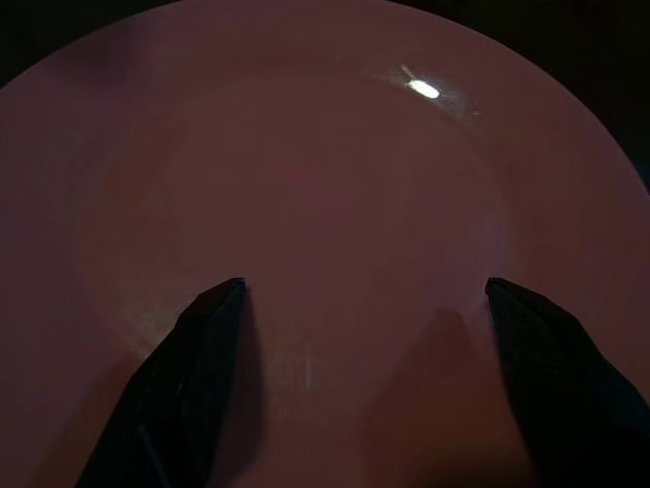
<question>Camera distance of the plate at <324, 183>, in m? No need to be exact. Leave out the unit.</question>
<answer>0.13</answer>
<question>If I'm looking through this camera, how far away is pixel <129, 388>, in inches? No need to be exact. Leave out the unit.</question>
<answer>3</answer>
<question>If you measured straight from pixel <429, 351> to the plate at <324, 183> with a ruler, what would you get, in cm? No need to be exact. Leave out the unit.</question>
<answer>6</answer>
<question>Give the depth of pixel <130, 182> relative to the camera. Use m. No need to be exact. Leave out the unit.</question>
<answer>0.12</answer>
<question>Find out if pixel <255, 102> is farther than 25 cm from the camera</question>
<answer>Nope</answer>
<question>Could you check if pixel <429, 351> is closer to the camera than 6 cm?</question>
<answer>Nope</answer>
